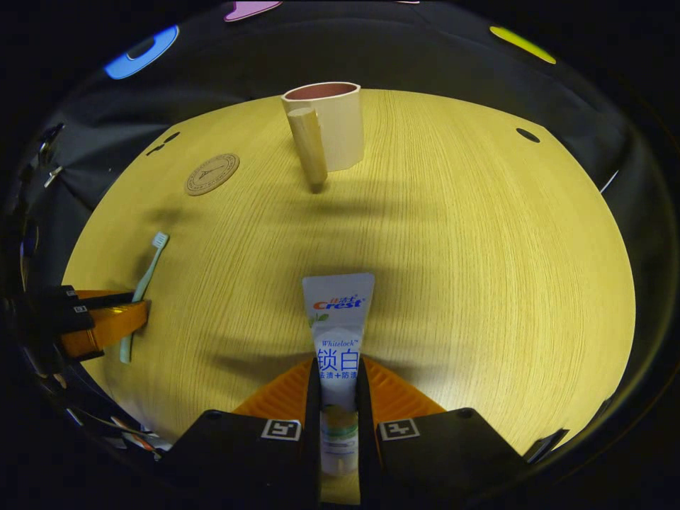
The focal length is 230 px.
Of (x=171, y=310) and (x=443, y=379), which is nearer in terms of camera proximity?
(x=443, y=379)

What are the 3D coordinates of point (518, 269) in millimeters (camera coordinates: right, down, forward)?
(161, 13, 160)

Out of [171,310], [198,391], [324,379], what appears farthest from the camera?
[171,310]

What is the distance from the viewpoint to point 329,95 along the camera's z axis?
203 millimetres

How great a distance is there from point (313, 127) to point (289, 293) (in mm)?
150

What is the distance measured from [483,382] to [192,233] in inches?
13.03

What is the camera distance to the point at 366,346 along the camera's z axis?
151mm

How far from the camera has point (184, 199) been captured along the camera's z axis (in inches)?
10.38

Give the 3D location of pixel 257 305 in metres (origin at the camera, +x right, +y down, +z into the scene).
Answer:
(-0.068, 0.047, 0.176)

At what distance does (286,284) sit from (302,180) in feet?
0.448

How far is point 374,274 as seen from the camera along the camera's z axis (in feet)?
0.581

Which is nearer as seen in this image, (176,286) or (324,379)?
(324,379)

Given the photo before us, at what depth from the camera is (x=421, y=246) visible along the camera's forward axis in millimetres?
184

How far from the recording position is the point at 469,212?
195 millimetres

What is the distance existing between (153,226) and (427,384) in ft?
1.267

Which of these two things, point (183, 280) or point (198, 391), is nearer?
point (198, 391)

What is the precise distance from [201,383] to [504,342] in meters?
0.257

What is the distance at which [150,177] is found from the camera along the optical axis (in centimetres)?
33.3

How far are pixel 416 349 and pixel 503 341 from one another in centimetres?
7.5

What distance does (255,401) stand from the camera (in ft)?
0.271

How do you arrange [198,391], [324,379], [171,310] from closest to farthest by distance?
1. [324,379]
2. [198,391]
3. [171,310]

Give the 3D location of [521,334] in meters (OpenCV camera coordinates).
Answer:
(0.150, 0.073, 0.133)

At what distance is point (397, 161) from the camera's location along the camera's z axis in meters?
0.242
